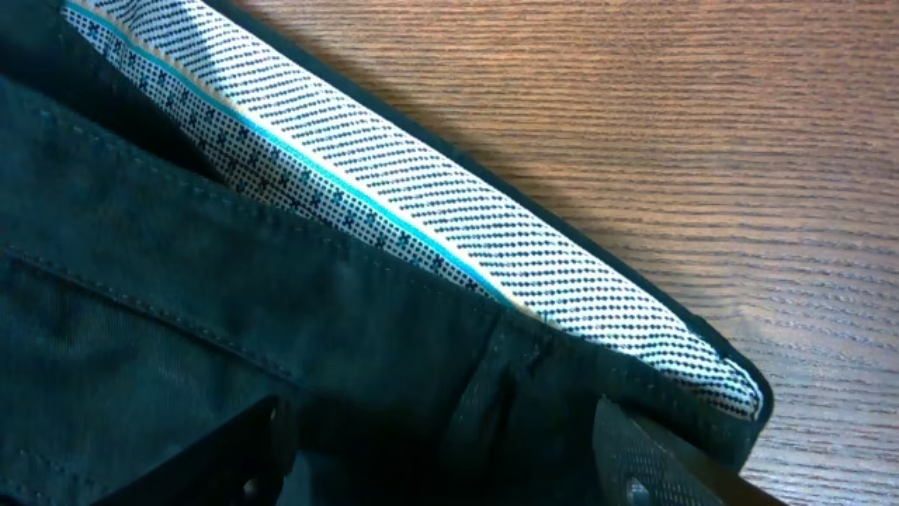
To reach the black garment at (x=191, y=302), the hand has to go left.
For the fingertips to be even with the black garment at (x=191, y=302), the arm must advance 4.0 cm.
